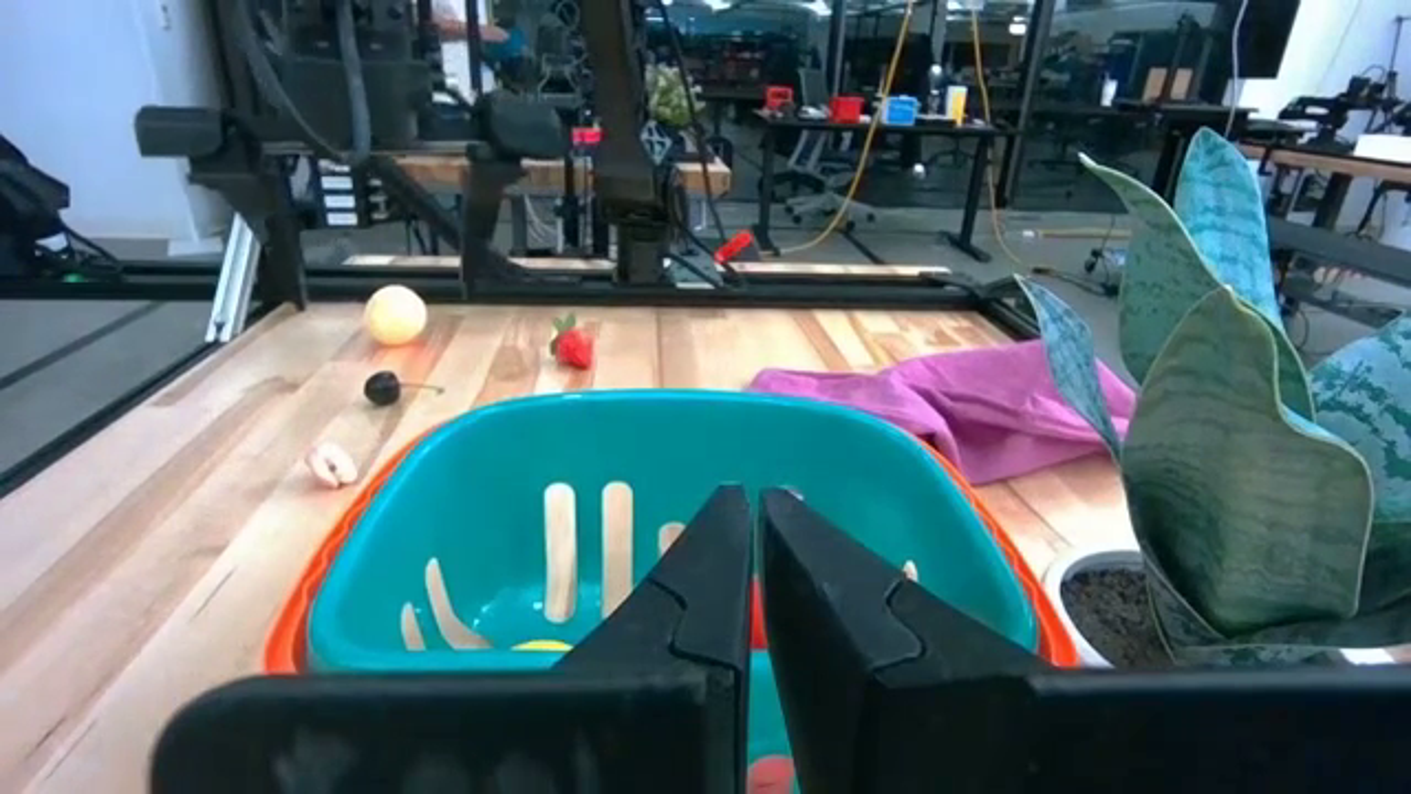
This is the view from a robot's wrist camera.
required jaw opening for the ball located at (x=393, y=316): 5.0 cm
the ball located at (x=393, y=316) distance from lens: 61.6 cm
